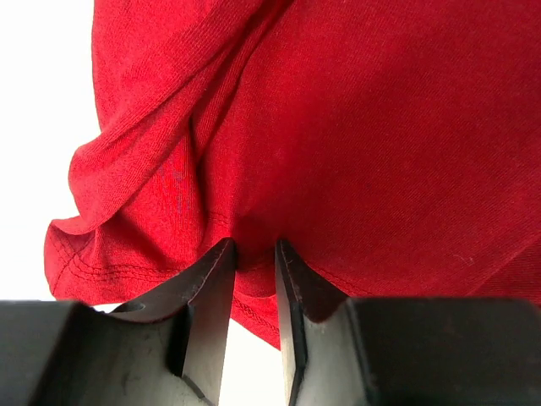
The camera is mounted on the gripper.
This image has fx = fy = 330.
what depth is pixel (308, 282) at
(in cm) Just the number. Answer: 9.4
Give me the depth of pixel (247, 94). (in cm) Just the number. Answer: 11.1
State how much farther from the camera pixel (322, 267) is than pixel (294, 78). (in cm) Just the number. Answer: 3.9
Is pixel (161, 129) more distant from the camera than 20 centimetres? Answer: Nope
Pixel (247, 94) and pixel (308, 282): distance? (in cm) Just the number. Answer: 6.4
What is the Euclidean distance between pixel (322, 267) and pixel (294, 78)? (in cm) Just the number. Answer: 7.7
